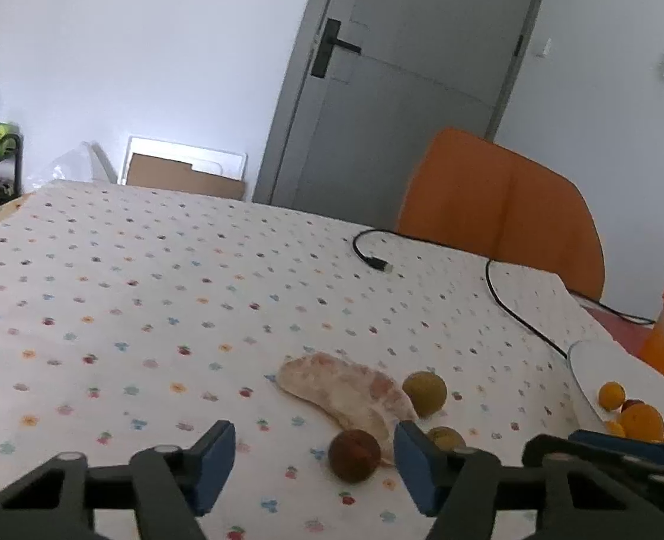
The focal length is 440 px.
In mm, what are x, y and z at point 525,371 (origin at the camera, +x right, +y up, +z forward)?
(162, -80, 336)

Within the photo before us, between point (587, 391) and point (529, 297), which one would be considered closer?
point (587, 391)

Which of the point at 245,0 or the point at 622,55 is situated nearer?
the point at 622,55

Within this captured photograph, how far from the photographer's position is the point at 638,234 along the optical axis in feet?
3.227

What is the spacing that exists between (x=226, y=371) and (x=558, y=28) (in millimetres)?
1784

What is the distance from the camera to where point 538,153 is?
57.12 inches

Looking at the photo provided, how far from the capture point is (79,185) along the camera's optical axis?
1.397ft

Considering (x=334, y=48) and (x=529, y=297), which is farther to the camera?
(x=334, y=48)

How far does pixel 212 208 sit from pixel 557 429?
0.387 m

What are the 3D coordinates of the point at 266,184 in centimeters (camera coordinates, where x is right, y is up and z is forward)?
(-25.1, 33.4, 168.1)

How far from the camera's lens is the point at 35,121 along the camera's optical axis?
1.379m

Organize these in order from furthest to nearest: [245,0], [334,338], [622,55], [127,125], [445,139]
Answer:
[127,125], [245,0], [622,55], [445,139], [334,338]

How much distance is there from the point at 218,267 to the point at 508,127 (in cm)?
164.2

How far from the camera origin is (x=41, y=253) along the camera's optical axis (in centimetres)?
28.6

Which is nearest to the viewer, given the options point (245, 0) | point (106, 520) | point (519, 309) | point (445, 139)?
point (106, 520)

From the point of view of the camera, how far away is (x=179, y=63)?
1.424 m

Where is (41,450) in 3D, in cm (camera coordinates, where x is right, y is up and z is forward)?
(-12.8, -7.5, 15.0)

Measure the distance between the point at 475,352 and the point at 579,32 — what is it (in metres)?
1.531

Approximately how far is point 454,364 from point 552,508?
254 millimetres

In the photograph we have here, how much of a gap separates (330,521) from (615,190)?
50.44 inches

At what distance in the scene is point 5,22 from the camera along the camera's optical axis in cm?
116.0

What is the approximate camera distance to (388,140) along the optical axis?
1.683 meters

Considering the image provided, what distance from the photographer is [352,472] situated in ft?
0.618
